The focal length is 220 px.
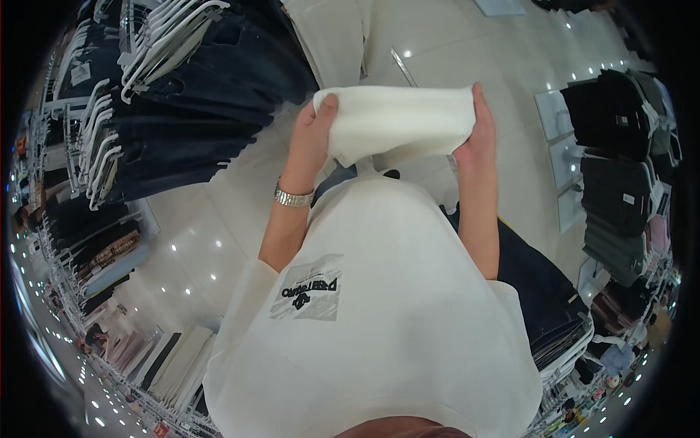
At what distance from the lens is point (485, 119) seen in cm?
25.9

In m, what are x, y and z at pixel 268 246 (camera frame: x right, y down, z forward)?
(-0.141, 0.055, 0.373)

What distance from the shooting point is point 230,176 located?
144.6 centimetres

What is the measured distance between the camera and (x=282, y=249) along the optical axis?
0.370 metres

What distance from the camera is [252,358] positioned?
0.176 metres

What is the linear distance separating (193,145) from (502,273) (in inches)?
65.03

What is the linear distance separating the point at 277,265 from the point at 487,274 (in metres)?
0.385

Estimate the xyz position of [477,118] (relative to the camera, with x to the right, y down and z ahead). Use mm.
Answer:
(188, -141, 264)

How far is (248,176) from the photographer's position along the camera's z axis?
143.9 centimetres

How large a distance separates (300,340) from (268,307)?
72 millimetres

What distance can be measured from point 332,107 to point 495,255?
14.81 inches

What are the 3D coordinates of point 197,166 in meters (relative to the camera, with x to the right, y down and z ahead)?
(-0.925, -0.300, 1.115)

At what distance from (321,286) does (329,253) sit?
4.8 cm

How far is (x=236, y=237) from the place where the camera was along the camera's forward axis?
158.3 centimetres

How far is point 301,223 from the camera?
387 mm

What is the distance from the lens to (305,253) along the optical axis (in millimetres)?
308

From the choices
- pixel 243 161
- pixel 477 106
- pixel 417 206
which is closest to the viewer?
pixel 477 106

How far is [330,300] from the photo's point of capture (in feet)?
0.710

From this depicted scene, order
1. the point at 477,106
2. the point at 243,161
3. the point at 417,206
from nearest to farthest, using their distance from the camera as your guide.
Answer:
the point at 477,106, the point at 417,206, the point at 243,161

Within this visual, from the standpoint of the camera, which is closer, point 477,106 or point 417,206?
point 477,106

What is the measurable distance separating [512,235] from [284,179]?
82.9 centimetres

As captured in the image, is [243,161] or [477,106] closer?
[477,106]
